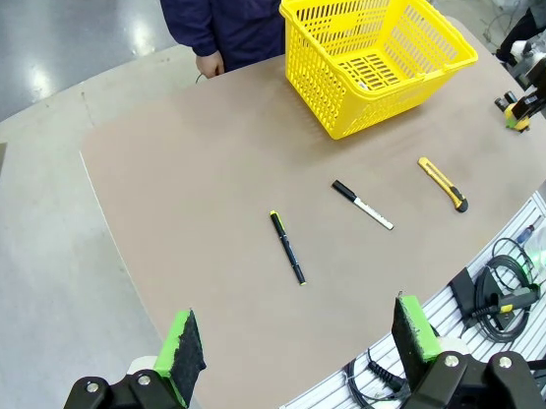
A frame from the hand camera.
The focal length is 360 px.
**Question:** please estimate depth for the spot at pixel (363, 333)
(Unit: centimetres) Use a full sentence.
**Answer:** From the lens, the spot at pixel (363, 333) is about 54.9cm away.

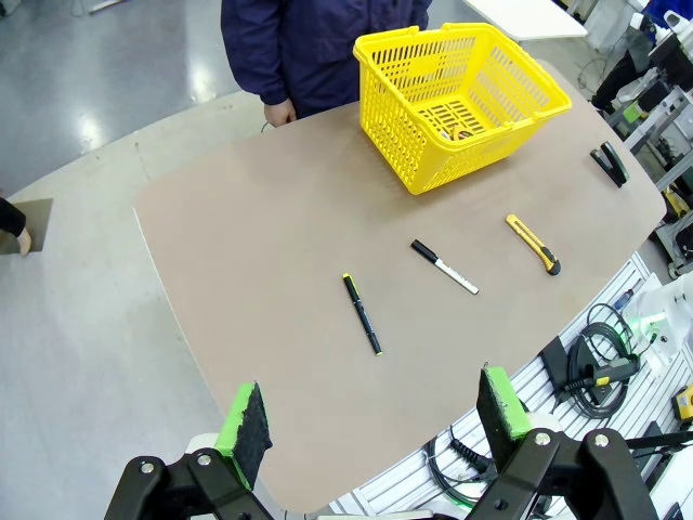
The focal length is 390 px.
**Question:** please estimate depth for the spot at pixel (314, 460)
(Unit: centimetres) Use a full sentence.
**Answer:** From the lens, the spot at pixel (314, 460) is about 49.2cm away.

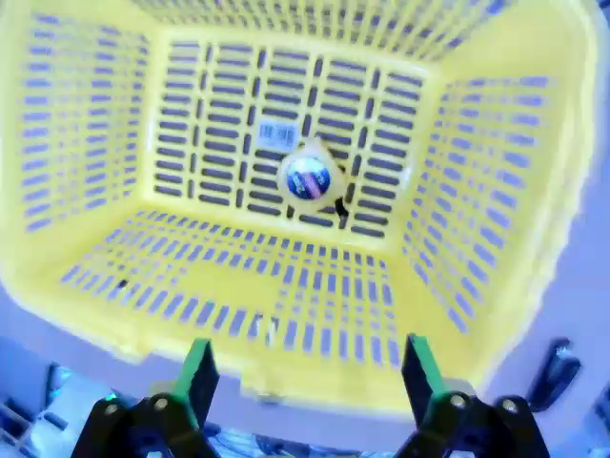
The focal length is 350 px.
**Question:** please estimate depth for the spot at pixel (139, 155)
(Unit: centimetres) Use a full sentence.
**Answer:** From the lens, the spot at pixel (139, 155) is about 32.5cm away.

